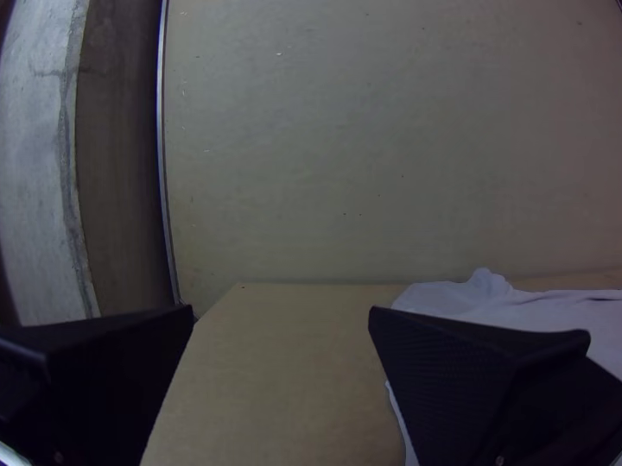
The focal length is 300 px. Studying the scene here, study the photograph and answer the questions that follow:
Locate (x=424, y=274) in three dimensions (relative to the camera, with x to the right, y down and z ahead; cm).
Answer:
(23.1, 8.3, 57.2)

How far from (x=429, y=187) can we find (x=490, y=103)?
0.758 ft

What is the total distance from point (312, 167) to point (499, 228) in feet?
1.338

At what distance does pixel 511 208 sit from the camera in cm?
52.0

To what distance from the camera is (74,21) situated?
1.059 ft

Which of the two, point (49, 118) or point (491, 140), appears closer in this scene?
point (49, 118)

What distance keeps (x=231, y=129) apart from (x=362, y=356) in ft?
1.572

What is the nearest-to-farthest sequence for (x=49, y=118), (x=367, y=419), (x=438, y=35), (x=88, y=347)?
(x=88, y=347) → (x=367, y=419) → (x=49, y=118) → (x=438, y=35)

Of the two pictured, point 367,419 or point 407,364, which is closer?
point 407,364

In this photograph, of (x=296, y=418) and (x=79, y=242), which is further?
(x=79, y=242)

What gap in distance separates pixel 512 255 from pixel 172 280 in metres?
0.764

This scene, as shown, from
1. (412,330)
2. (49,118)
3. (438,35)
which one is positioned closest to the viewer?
(412,330)

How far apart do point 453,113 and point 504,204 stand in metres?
0.210

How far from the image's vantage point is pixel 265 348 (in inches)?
13.95

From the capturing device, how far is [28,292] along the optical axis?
18.30 inches

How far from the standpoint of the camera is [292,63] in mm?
521

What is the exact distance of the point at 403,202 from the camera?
553 millimetres

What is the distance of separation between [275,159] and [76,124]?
1.284ft

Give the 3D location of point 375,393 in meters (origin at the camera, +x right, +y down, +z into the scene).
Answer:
(0.069, 0.161, 0.267)

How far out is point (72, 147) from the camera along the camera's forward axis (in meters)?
0.386

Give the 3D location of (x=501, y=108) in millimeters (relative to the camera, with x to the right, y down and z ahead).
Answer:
(400, -255, 485)

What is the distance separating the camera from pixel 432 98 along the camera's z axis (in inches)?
19.88

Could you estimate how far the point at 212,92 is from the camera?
549 millimetres
